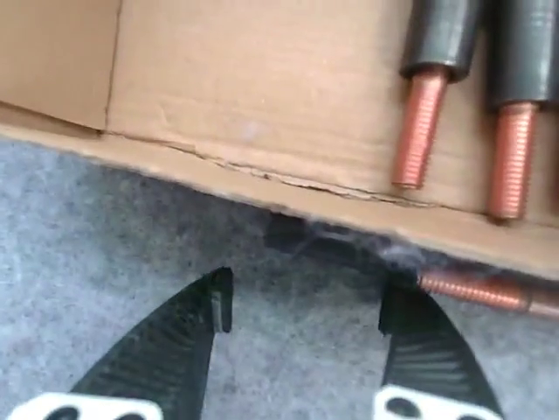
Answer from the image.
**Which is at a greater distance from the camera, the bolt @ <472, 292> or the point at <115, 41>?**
The point at <115, 41>

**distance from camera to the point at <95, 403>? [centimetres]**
6.8 centimetres

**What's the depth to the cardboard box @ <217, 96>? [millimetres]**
136 millimetres

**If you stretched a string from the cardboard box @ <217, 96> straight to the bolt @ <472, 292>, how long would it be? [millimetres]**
102 millimetres

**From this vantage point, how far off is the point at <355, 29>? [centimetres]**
12.6 centimetres

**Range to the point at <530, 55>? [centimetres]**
10.7 centimetres

